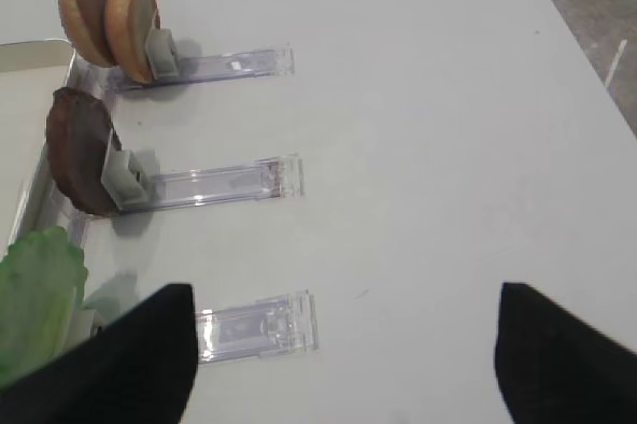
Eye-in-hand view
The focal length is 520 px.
The lettuce seen at (37, 291) sideways from the fingers: how far?
(A) right: 14.6 cm (B) left: 14.6 cm

B

fingertips to the lettuce seen at (37, 291), forward component along the tool axis only?
(A) 6.4 cm (B) 11.5 cm (C) 20.6 cm (D) 3.6 cm

B

